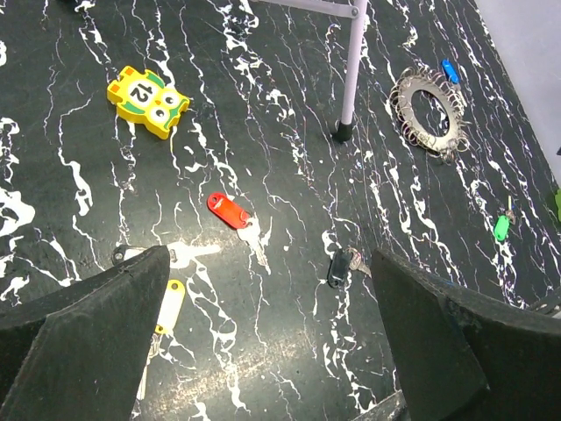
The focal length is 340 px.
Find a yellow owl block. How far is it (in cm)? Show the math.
Position in the image: (143, 100)
Edge pixels: (131, 121), (160, 78)
Size in the image = sqrt((160 - 131)^2 + (121 - 78)^2) = 52 px
True size: about 5.5 cm
Depth = focal length * true size / size in the image = 340 * 5.5 / 52 = 36.0 cm
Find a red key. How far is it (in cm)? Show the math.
Position in the image: (221, 205)
Edge pixels: (210, 196), (246, 224)
Size in the image = sqrt((246 - 210)^2 + (224 - 196)^2) = 46 px
True size: about 4.8 cm
Depth = focal length * true size / size in the image = 340 * 4.8 / 46 = 35.5 cm
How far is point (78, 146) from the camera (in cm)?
32.2
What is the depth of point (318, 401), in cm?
35.4
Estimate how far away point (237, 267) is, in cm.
35.6
